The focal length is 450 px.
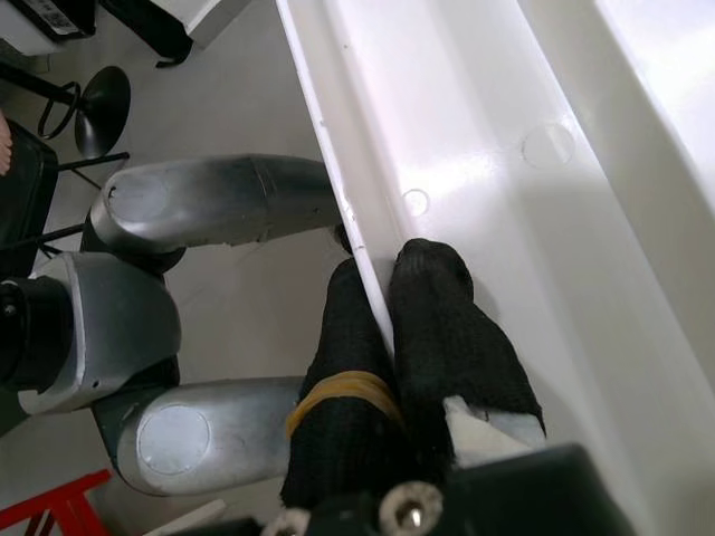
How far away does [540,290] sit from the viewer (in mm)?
120

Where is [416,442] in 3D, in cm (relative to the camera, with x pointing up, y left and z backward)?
(-2.6, -0.8, -6.4)

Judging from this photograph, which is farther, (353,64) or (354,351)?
(353,64)

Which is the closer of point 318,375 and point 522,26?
point 318,375

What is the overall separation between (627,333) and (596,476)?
7.6 cm

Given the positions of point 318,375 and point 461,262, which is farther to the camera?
point 461,262

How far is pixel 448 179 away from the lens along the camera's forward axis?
13.5cm

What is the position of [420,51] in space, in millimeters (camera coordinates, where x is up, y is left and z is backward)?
(69, -21, -149)

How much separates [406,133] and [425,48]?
30 mm

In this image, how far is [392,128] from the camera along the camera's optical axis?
5.74 inches

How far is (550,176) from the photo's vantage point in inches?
5.02

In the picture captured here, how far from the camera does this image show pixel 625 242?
0.387ft

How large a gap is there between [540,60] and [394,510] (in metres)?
0.13

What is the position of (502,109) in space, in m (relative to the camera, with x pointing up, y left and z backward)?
(0.046, -0.043, -0.136)

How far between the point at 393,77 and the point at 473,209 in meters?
0.05

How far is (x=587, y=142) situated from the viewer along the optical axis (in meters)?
0.13

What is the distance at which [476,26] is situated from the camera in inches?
5.77

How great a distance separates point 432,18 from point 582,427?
132mm

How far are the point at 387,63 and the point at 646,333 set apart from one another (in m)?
0.11

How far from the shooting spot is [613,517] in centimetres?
4.6

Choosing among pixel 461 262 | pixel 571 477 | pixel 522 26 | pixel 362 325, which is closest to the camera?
pixel 571 477

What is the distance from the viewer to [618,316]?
0.375 feet

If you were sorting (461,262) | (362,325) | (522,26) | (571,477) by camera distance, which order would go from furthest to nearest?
(522,26)
(461,262)
(362,325)
(571,477)
